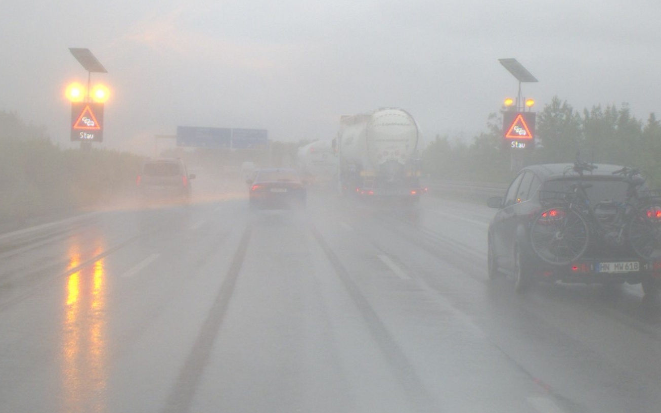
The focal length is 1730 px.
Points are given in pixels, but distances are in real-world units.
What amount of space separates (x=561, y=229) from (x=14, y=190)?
2686 centimetres

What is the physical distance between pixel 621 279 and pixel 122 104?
59581 millimetres

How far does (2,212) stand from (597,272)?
23.0m

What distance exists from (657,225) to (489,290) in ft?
6.42

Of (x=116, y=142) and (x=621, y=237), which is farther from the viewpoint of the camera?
(x=116, y=142)

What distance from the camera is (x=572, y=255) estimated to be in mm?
19053

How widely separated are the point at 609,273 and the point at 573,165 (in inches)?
48.8

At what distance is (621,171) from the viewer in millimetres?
18760

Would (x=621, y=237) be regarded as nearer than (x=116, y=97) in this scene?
Yes

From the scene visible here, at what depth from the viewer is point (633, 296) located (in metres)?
18.8

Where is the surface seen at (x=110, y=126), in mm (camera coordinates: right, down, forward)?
(-9766, -3521, 76710)

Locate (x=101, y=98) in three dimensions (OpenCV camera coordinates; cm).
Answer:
(-1015, -474, 7656)

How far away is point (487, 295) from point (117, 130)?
58.8m

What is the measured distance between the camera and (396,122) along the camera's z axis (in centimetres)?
6416

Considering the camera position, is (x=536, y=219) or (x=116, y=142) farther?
(x=116, y=142)

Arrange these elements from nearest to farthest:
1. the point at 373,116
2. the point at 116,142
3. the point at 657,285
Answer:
1. the point at 657,285
2. the point at 373,116
3. the point at 116,142

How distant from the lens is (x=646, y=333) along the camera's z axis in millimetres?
18774

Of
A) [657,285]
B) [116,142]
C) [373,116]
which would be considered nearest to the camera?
[657,285]

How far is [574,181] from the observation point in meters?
19.0

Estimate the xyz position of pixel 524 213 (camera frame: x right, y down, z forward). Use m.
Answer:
(2.13, 0.07, 19.07)

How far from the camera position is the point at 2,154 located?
3956cm

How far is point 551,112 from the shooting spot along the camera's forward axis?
76369 millimetres

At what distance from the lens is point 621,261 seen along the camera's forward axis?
18862 millimetres
